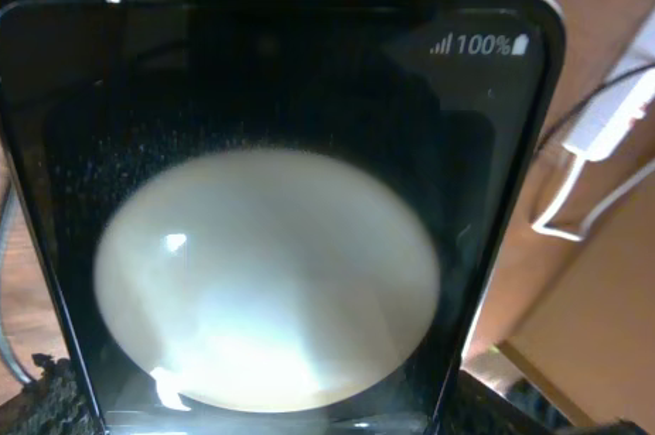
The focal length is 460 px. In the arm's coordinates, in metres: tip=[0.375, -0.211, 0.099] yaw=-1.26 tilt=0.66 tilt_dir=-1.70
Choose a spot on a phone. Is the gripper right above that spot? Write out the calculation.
Phone: pixel (268, 132)
Spot straight below the gripper: (268, 391)
Error right in the picture ≈ 0.004 m
Error up in the picture ≈ 0.056 m
Picture right, in the arm's axes = (cos(yaw), sin(yaw)) = (cos(-1.26), sin(-1.26)) = (0.306, -0.952)
Picture up, in the arm's axes = (-sin(yaw), cos(yaw)) = (0.952, 0.306)
Move = error right × picture right + error up × picture up = 0.004 × (0.306, -0.952) + 0.056 × (0.952, 0.306) = (0.055, 0.013) m
New position = tip + move = (0.375, -0.211) + (0.055, 0.013) = (0.430, -0.198) m
Length of the move = √(0.055² + 0.013²) = 0.057 m
Lined up (within 0.02 m)? 0.057 ≥ 0.02, so no
